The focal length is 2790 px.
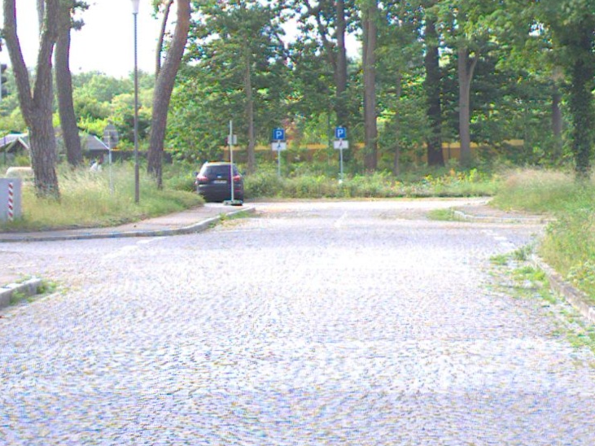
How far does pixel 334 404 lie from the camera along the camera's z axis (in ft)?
53.4

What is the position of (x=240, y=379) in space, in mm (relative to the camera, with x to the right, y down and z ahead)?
(-368, 1014, 18198)

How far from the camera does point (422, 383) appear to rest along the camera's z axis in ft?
57.8

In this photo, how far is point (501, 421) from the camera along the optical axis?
50.5 ft

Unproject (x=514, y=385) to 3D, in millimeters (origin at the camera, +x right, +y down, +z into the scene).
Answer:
(1367, 1018, 17582)

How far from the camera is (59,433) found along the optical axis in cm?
1500

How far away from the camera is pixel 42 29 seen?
210 ft

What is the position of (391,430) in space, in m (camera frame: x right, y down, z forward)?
(0.50, 1.10, 14.82)

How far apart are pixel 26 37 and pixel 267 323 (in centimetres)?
3339

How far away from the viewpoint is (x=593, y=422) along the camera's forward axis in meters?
15.4

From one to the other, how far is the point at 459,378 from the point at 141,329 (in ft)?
21.7

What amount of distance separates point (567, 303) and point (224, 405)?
12813mm

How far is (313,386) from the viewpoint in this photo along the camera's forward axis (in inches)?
686

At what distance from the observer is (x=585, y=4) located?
218 feet

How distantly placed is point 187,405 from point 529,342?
6.22 metres

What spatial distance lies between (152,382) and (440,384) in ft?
6.40

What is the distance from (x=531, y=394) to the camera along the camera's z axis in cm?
1702
